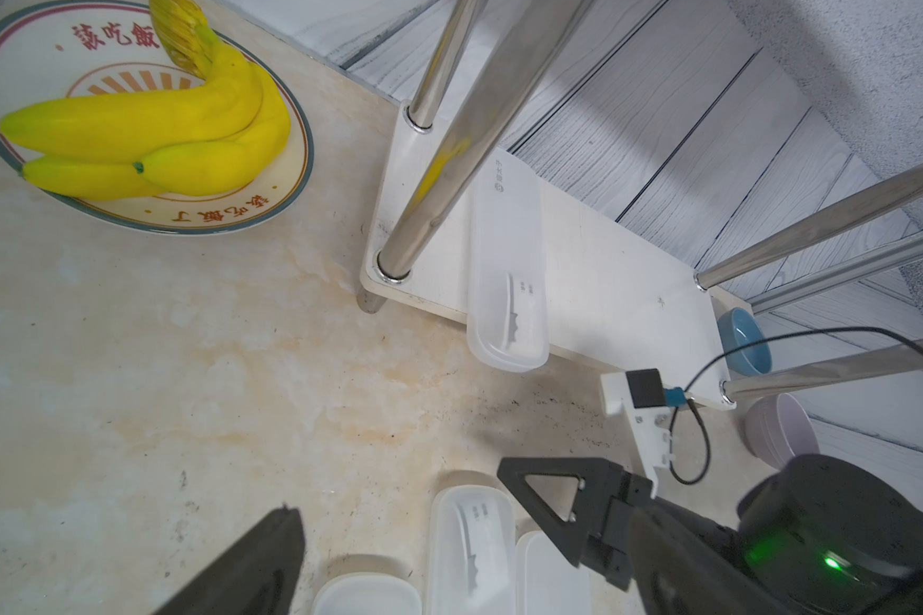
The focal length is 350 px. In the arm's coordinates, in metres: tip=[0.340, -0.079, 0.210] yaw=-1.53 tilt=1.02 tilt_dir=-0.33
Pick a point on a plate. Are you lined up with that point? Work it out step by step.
Plate: at (69, 48)
Spot straight below the gripper: (314, 509)
Offset right in the picture ~ -0.219 m
Offset up in the picture ~ 0.284 m
Picture right, in the arm's axes = (cos(yaw), sin(yaw)) = (cos(-1.53), sin(-1.53)) = (0.041, -0.999)
Picture up, in the arm's axes = (-sin(yaw), cos(yaw)) = (0.999, 0.041)
Move = offset right * picture right + offset up * picture up = -0.219 * (0.041, -0.999) + 0.284 * (0.999, 0.041) = (0.275, 0.230) m
Target = tip + move = (0.340, -0.079) + (0.275, 0.230) = (0.615, 0.151) m
Length of the move = sqrt(0.275**2 + 0.230**2) = 0.359 m
Lined up (within 0.02 m)? 0.359 >= 0.02, so no
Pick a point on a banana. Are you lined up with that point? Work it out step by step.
Banana: at (199, 169)
Spot straight below the gripper: (314, 509)
Offset right in the picture ~ -0.114 m
Offset up in the picture ~ 0.190 m
Picture right, in the arm's axes = (cos(yaw), sin(yaw)) = (cos(-1.53), sin(-1.53)) = (0.041, -0.999)
Picture up, in the arm's axes = (-sin(yaw), cos(yaw)) = (0.999, 0.041)
Move = offset right * picture right + offset up * picture up = -0.114 * (0.041, -0.999) + 0.190 * (0.999, 0.041) = (0.185, 0.122) m
Target = tip + move = (0.340, -0.079) + (0.185, 0.122) = (0.525, 0.043) m
Length of the move = sqrt(0.185**2 + 0.122**2) = 0.222 m
Lined up (within 0.02 m)? 0.222 >= 0.02, so no
